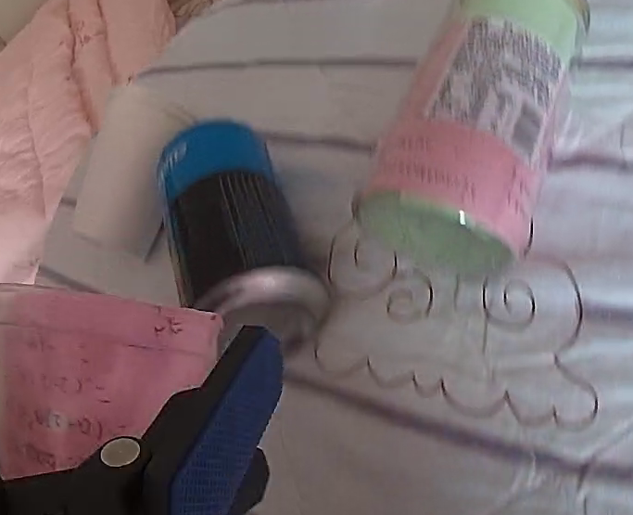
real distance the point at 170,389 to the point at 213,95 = 309 millimetres
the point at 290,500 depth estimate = 235 millimetres
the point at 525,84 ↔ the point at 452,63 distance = 30 millimetres
